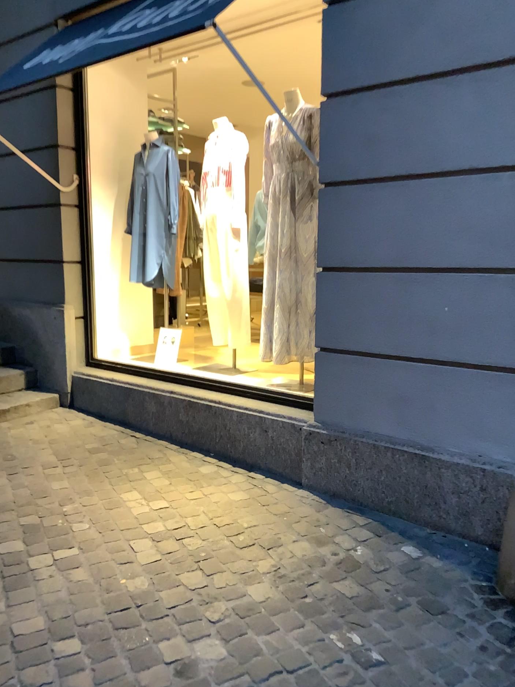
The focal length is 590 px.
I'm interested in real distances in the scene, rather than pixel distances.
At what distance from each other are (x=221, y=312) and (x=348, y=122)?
66.9 inches

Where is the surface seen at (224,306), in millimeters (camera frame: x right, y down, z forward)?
(-225, -254, 4040)

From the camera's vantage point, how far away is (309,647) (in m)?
1.85

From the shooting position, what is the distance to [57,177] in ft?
13.7

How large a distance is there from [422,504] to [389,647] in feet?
3.00

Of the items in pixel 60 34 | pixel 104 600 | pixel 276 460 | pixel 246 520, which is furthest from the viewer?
pixel 60 34

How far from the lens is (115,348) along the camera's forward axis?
4.71 meters

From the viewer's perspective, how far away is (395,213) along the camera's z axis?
104 inches

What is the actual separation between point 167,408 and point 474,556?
2037 mm

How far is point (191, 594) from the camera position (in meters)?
2.10

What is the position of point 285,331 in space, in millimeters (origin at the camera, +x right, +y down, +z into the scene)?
(170, -74, 3582)

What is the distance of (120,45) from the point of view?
288 centimetres

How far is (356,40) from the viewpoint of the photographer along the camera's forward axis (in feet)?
8.64

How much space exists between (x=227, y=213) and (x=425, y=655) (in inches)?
114

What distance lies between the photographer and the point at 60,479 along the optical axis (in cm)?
303

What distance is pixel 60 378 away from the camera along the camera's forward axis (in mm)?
4399

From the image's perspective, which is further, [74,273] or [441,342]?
[74,273]

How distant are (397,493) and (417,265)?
1.06 meters

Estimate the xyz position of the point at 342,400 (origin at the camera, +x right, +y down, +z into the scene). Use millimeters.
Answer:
(425, 281, 2918)

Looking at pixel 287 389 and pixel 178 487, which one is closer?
pixel 178 487

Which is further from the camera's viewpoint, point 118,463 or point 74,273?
point 74,273

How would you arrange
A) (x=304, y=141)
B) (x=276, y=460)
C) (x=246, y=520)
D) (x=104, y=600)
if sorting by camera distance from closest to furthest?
(x=104, y=600), (x=246, y=520), (x=276, y=460), (x=304, y=141)

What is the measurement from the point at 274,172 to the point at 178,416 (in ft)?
5.28
